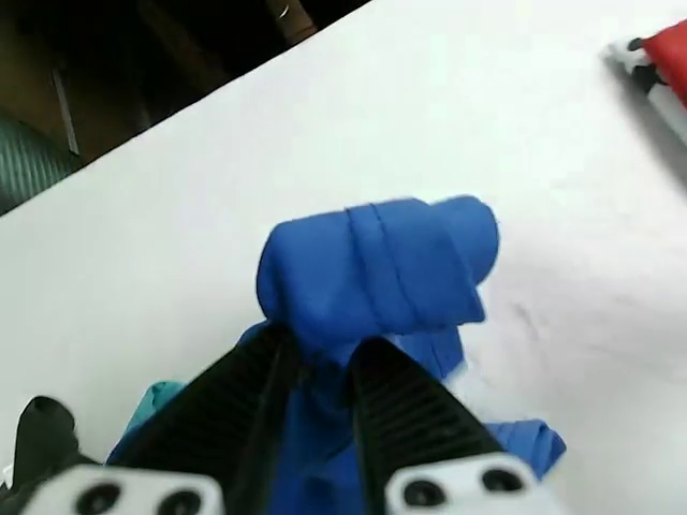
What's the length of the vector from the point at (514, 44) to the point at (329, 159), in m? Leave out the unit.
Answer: 0.18
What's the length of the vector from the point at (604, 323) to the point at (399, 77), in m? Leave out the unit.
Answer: 0.25
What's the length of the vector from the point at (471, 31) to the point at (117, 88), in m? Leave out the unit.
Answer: 1.54
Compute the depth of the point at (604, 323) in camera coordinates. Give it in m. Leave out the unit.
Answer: 0.31
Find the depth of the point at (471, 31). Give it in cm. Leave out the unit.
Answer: 41
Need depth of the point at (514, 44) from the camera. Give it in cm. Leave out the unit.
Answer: 39
